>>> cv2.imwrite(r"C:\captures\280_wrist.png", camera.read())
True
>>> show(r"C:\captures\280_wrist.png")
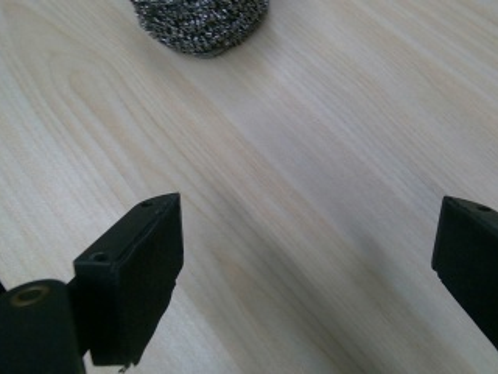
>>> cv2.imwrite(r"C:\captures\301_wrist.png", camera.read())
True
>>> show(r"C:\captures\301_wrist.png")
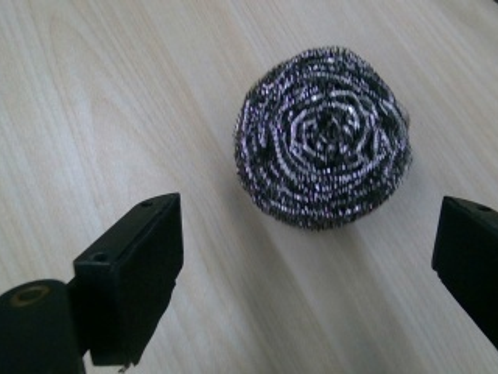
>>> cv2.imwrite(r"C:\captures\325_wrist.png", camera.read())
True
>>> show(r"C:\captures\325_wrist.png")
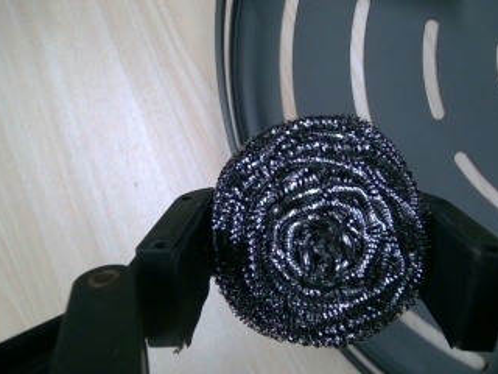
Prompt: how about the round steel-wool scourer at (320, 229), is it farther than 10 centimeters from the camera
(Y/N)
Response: N

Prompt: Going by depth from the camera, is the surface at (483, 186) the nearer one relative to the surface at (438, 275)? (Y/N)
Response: N

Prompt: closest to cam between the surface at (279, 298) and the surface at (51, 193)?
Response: surface at (279, 298)

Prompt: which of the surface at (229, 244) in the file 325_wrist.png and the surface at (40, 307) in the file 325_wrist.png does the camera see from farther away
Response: surface at (40, 307) in the file 325_wrist.png

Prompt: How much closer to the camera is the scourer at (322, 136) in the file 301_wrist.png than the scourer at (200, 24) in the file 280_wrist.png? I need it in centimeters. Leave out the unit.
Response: 2.6

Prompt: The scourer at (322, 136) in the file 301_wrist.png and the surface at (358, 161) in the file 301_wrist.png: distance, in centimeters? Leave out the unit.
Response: 1.3

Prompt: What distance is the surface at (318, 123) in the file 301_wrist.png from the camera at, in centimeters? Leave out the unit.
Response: 10.2

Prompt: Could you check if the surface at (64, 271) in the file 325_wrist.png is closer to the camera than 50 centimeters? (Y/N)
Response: Y

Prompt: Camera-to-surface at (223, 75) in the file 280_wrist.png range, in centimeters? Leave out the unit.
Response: 14.8

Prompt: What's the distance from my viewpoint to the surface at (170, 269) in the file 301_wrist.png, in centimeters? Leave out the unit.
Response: 8.7

